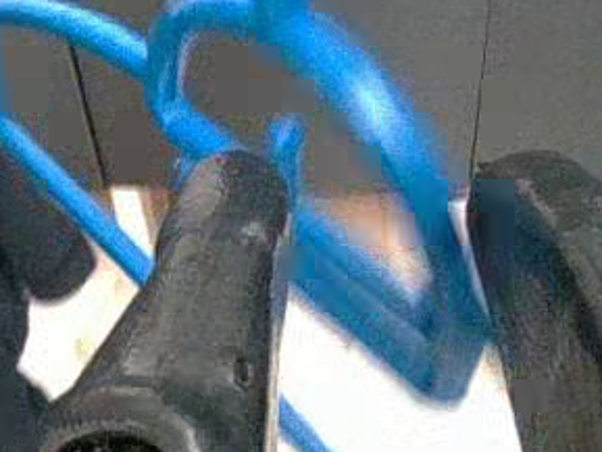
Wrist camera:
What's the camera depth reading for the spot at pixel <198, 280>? 6.8 cm.
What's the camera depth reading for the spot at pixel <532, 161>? 9.0 cm.
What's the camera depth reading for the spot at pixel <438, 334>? 11.1 cm.
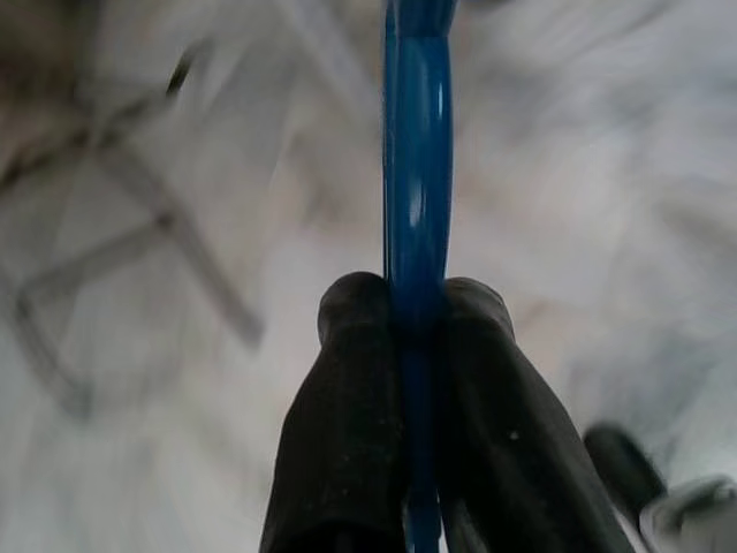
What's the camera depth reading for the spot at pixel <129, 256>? 89.2 cm.
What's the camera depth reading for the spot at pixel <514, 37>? 82.7 cm.
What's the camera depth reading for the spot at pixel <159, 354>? 83.3 cm.
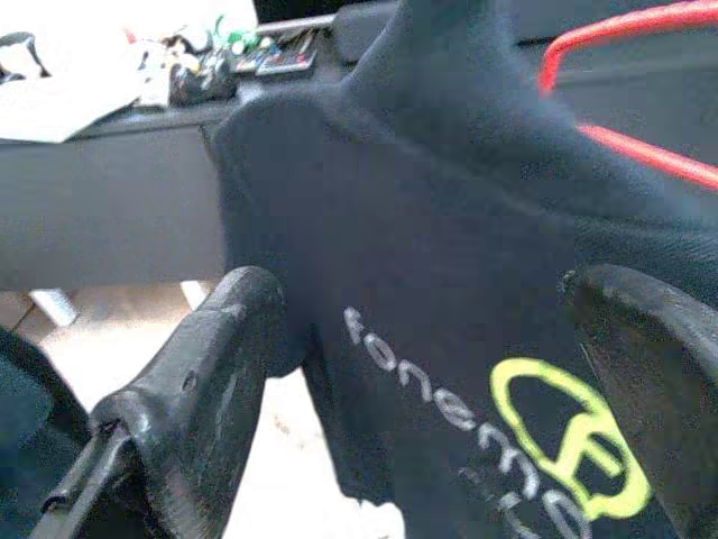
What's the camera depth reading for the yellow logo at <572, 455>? 19.3 cm.
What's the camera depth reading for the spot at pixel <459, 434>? 24.5 cm.
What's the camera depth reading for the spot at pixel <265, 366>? 8.7 cm.
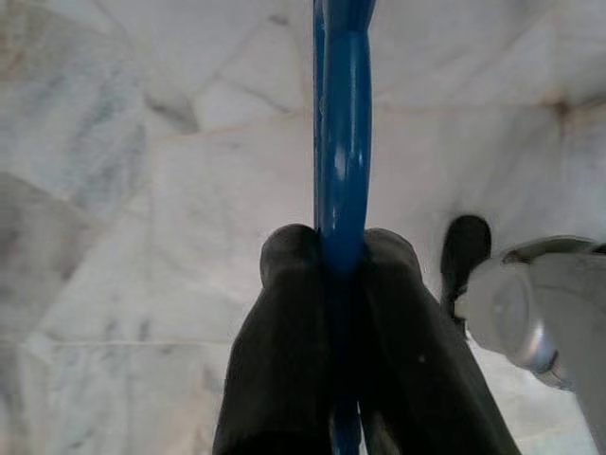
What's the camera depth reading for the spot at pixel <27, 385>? 76.0 cm.
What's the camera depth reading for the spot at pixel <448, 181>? 60.2 cm.
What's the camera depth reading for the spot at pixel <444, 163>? 60.0 cm.
